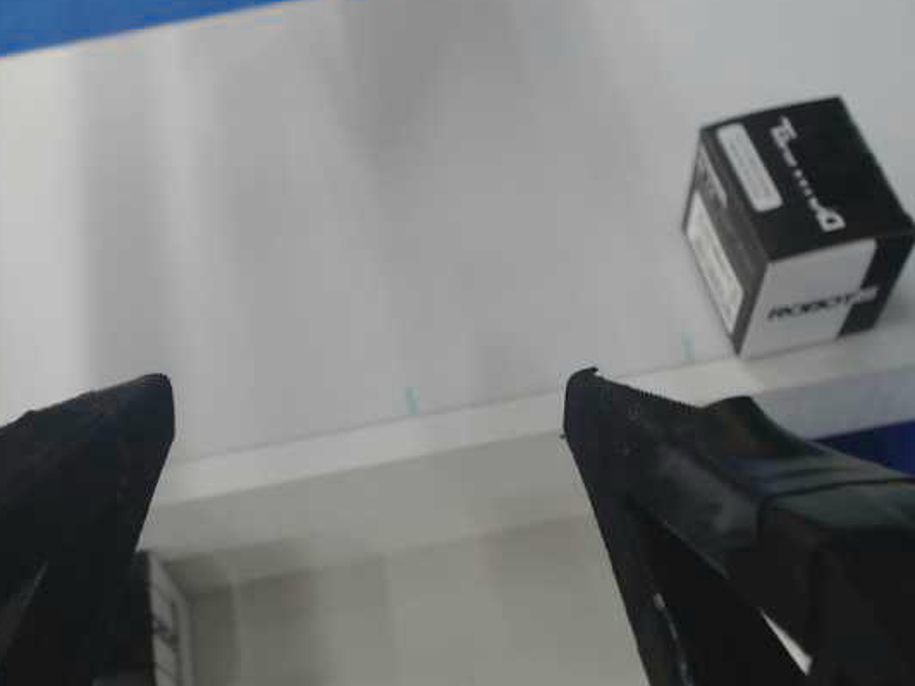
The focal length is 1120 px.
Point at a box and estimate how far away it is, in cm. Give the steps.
Location: (798, 226)
Opposite edges: (762, 112), (833, 337)
Apparent size = sqrt((833 - 762)^2 + (337 - 112)^2) = 236 px
Real size ≈ 7.7 cm
Depth = focal length * real size / apparent size = 1120 * 7.7 / 236 = 36.5 cm
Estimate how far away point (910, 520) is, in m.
0.093
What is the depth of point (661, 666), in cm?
13.1
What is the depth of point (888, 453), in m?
0.418
